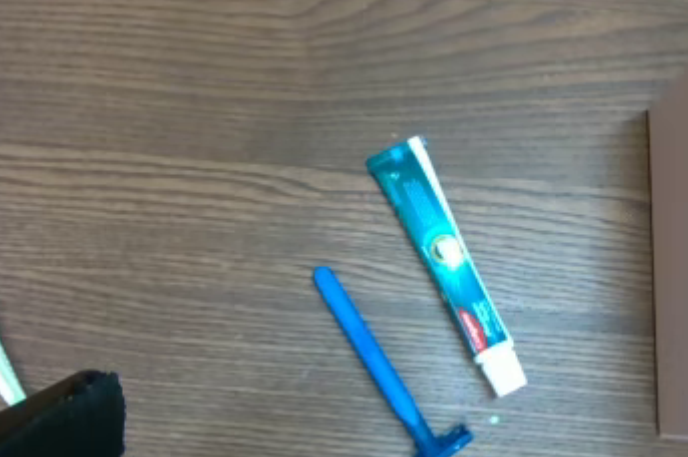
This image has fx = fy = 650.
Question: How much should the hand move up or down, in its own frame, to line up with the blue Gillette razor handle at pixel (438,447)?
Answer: Down 177 mm.

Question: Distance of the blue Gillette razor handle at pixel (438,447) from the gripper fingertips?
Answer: 232 mm.

